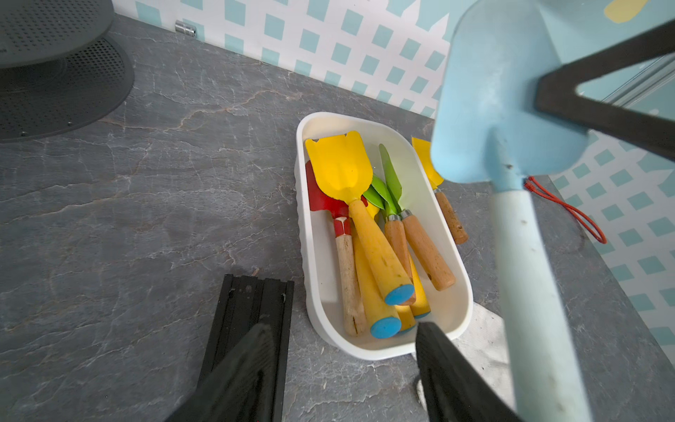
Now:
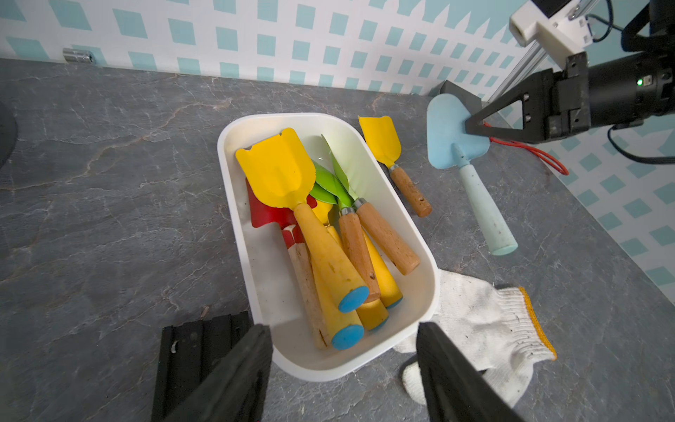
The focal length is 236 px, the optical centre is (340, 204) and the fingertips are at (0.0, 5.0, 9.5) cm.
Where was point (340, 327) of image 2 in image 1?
[382, 316]
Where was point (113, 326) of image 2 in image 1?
[182, 261]
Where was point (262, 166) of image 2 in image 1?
[325, 159]
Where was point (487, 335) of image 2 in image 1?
[503, 373]
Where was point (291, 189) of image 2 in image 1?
[347, 185]
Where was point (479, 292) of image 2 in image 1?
[500, 330]
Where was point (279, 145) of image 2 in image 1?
[343, 144]
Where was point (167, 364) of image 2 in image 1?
[224, 306]
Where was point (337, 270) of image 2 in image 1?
[389, 264]
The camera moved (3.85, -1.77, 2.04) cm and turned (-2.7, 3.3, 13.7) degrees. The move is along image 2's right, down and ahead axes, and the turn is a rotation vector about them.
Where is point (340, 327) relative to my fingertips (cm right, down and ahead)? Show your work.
Same point in image 1: (382, 316)
Lens distortion: small
With the camera's turn undone = (382, 316) rotated by (2.7, -3.3, -13.7) degrees = (391, 291)
Disparity in x = 391 - 340 = 51 px
Pixels from centre = 391 - 340 = 51 px
Depth = (focal length * move right - pixels from centre * move ahead) / disparity = (236 * 3.85 - 51 * 2.04) / 51 = (908.6 - 104.04) / 51 = 804.56 / 51 = 15.8 cm
Right of the camera ≈ 0.0 cm
Down from the camera ≈ 7.7 cm
Offset = (right, down, depth) - fingertips = (0.0, 7.7, 15.8) - (0.0, 5.0, 9.5) = (0.0, 2.7, 6.3) cm
Between the fingers? no
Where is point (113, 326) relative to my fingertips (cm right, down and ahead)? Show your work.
Same point in image 1: (182, 261)
Lens distortion: small
With the camera's turn undone = (182, 261) rotated by (2.7, -3.3, -13.7) degrees = (182, 290)
Disparity in x = 182 - 113 = 69 px
Pixels from centre = 182 - 340 = -158 px
Depth = (focal length * move right - pixels from centre * move ahead) / disparity = (236 * 3.85 - (-158) * 2.04) / 69 = (908.6 - (-322.32)) / 69 = 1230.92 / 69 = 17.8 cm
Right of the camera ≈ -17.2 cm
Down from the camera ≈ 8.6 cm
Offset = (right, down, depth) - fingertips = (-17.2, 8.6, 17.8) - (0.0, 5.0, 9.5) = (-17.2, 3.6, 8.3) cm
Between the fingers? no
